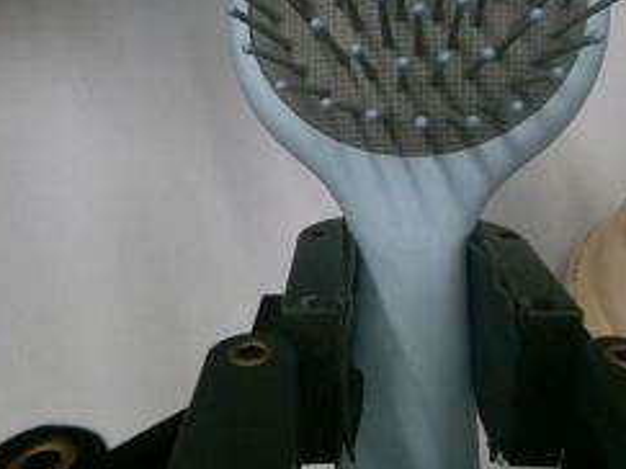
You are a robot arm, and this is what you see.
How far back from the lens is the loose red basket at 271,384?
I'd need a view that shows the loose red basket, and this one doesn't.
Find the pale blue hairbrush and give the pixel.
410,171
